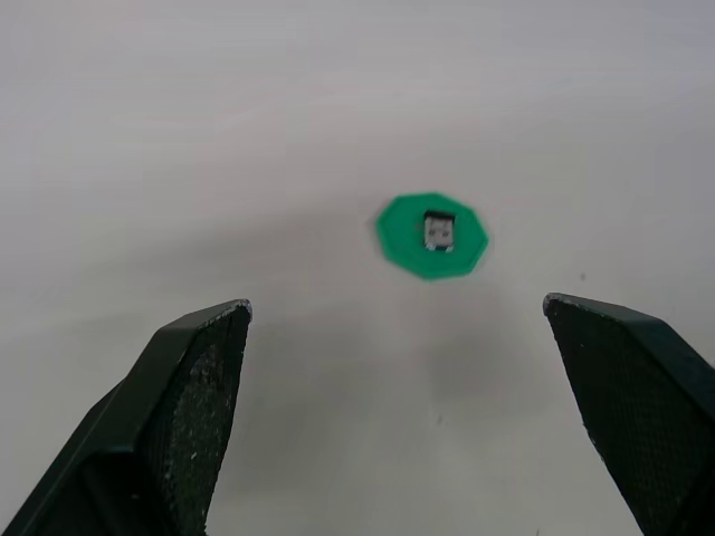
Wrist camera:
**is the green disc located at (402, 237) nearer to camera compared to the spot at (694, 371)
True or false?**
false

**camera to the spot at (668, 507) distance pls
[millimetres] Roughly is fine.**
63 millimeters

**Looking at this photo, what's the depth of the spot at (658, 503) (millimetres)? Roughly is fine.**
65 millimeters

**What depth does the camera see the spot at (194, 403) at (millimetres)? Roughly is fine.**
69 millimeters

**How far from the camera would you say the spot at (570, 332) is (millimetres)? Roughly is fine.**
92 millimeters

